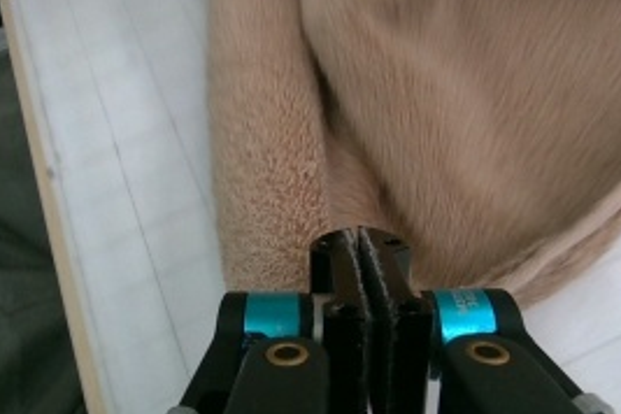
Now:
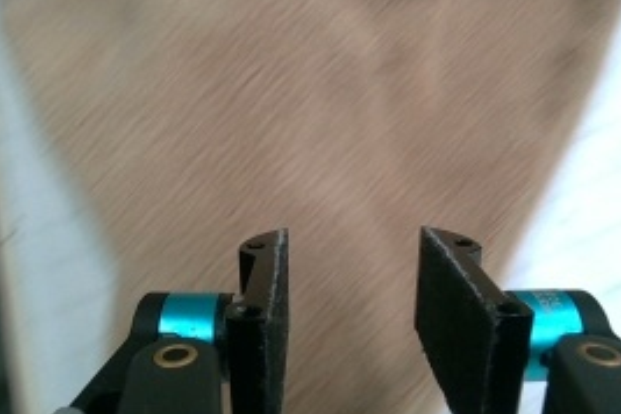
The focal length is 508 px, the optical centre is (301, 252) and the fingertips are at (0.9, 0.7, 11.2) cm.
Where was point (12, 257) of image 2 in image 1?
[58, 191]
